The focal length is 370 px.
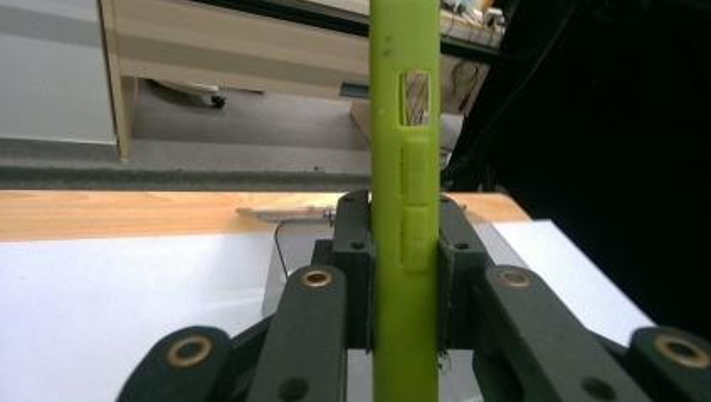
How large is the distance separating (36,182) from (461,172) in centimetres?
154.9

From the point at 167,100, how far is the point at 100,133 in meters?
0.57

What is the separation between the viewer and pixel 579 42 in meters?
1.24

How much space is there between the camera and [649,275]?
1133 mm

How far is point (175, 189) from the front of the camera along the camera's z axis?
1335 mm

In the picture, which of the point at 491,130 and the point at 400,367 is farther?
the point at 491,130

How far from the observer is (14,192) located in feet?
1.27

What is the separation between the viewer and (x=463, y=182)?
5.281ft

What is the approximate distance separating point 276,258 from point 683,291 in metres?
1.30

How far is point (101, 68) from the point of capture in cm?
114.4

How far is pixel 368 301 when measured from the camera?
0.08 meters

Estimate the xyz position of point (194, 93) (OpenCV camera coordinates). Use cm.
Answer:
(-80.1, -53.5, 180.6)

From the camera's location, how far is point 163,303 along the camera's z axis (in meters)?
0.32

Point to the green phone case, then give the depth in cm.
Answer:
(404, 207), 8.3 cm

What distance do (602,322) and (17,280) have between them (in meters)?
0.62

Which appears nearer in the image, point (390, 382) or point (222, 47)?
point (390, 382)

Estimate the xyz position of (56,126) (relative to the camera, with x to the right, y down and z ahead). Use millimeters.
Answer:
(-1009, -250, 1225)

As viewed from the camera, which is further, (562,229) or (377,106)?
(562,229)
